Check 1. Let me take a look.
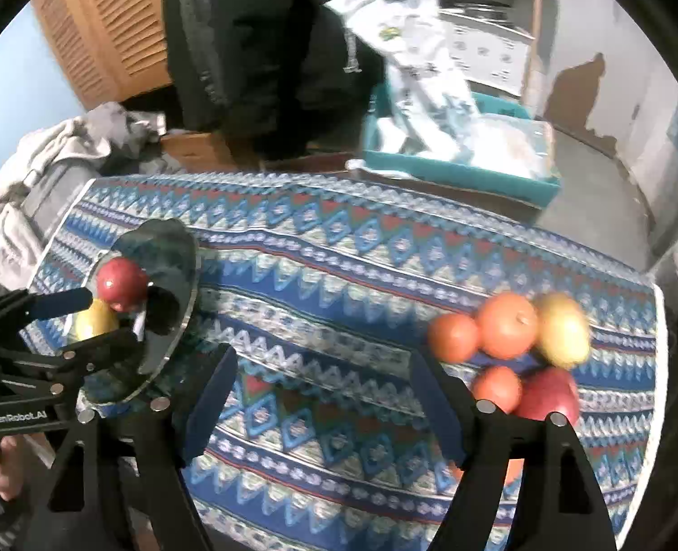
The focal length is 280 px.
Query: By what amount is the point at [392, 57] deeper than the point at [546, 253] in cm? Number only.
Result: 7.1
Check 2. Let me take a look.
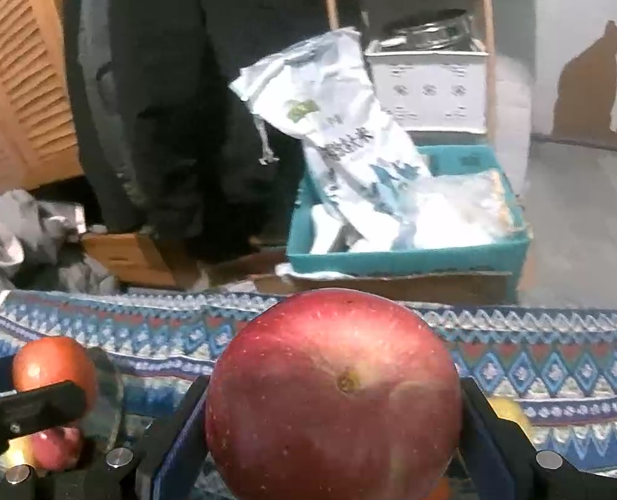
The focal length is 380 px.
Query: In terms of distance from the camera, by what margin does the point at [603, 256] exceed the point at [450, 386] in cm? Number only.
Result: 74.1
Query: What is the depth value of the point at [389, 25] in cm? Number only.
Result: 74.0
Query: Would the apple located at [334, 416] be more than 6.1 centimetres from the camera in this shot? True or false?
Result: True
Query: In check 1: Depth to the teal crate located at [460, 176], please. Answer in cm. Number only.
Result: 38.3
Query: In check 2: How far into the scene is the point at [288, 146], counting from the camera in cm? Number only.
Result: 60.7
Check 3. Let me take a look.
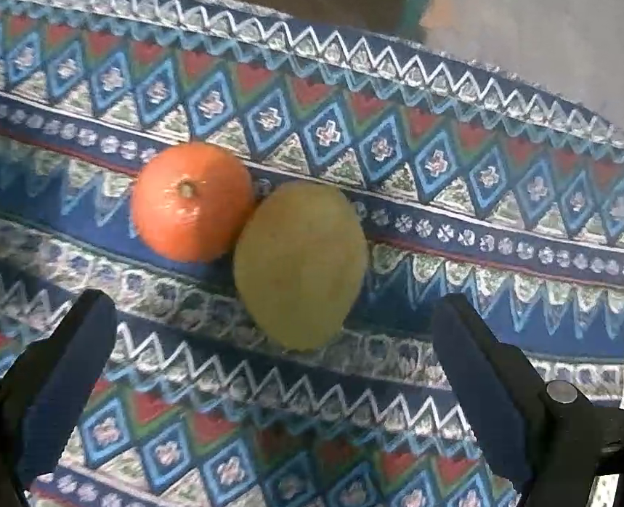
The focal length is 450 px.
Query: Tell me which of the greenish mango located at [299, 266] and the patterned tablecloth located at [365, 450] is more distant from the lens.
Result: patterned tablecloth
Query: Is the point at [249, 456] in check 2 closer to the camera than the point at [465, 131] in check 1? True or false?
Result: True
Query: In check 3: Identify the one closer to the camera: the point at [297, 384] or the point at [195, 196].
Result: point at [195, 196]
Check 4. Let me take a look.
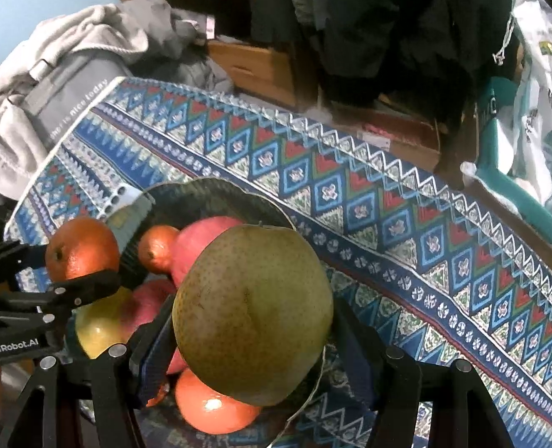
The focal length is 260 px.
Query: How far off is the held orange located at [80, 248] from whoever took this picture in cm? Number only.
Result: 13.1
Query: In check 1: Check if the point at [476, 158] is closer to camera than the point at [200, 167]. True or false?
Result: True
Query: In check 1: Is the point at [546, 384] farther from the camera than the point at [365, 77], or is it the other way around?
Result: point at [365, 77]
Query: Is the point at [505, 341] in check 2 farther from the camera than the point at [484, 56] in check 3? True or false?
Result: False
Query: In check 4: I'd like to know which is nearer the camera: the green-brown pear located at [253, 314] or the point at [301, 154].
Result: green-brown pear located at [253, 314]
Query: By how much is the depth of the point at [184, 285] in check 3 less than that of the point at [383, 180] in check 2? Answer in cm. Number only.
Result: 31.2
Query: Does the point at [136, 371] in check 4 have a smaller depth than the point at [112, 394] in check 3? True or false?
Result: True
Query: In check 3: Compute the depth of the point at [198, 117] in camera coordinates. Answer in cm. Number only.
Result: 25.7
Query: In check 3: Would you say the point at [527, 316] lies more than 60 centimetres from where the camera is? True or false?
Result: False
